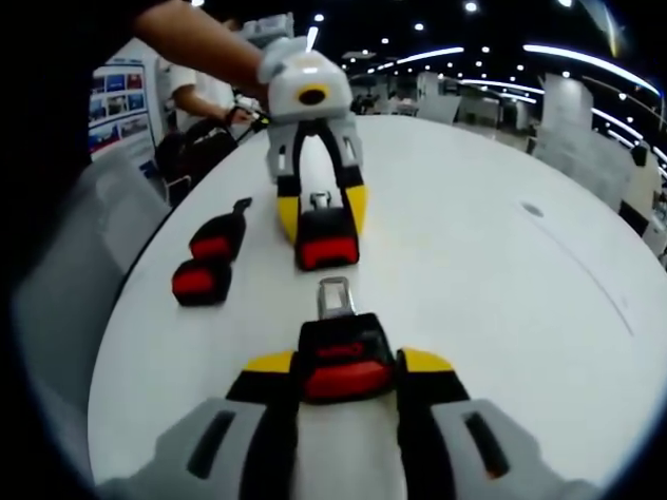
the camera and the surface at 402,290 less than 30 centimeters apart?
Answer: yep
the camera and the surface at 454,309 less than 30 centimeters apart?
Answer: yep
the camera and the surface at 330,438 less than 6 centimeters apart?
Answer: nope
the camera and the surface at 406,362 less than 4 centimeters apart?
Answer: nope
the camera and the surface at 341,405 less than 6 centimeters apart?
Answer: nope
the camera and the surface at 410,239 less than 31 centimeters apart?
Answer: yep
